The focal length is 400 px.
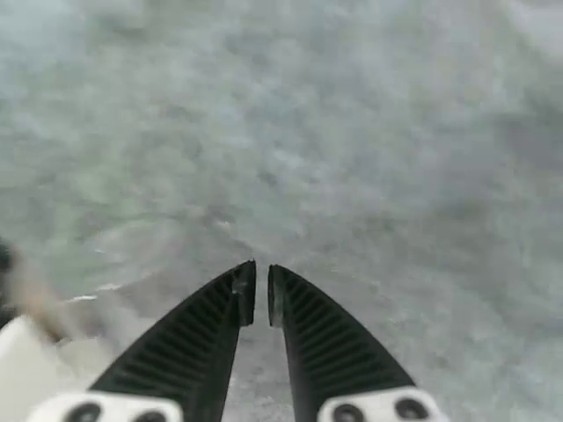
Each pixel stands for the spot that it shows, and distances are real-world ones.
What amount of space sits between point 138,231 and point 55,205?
3.0 centimetres

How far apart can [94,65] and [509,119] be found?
12.4 centimetres

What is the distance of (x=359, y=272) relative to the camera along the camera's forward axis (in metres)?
0.14

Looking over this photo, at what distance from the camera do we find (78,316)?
0.16 metres

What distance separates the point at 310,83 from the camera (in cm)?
11.7

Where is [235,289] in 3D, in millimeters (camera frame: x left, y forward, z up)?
(16, 118, -23)

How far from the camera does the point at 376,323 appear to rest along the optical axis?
155mm

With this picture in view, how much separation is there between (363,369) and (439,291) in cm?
7.0

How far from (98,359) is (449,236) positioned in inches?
5.87

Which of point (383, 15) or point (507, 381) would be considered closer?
point (383, 15)

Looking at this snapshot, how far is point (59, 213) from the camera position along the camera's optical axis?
0.14 metres

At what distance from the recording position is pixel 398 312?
15.2cm

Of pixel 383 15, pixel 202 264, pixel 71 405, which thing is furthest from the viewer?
pixel 202 264

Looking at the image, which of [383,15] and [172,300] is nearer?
[383,15]

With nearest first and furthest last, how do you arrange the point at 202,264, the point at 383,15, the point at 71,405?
1. the point at 71,405
2. the point at 383,15
3. the point at 202,264

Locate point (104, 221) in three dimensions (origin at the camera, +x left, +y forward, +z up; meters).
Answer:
(0.066, 0.142, -0.003)

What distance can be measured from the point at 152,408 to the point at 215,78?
8.8 cm

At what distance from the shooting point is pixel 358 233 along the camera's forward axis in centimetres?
13.8

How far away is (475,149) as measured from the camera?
122mm

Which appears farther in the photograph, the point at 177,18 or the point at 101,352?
the point at 101,352

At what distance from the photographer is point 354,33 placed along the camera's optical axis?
0.11 metres

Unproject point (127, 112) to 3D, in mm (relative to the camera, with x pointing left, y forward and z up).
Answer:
(51, 124, 31)

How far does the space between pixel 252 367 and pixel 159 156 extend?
9.7 cm
